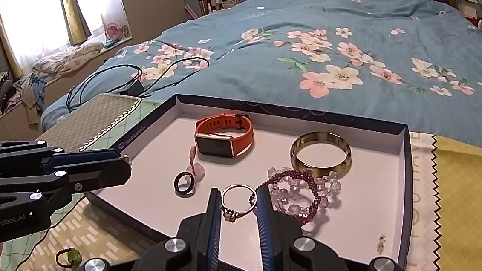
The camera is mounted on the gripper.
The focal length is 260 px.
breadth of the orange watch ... 61 mm
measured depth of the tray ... 194 mm
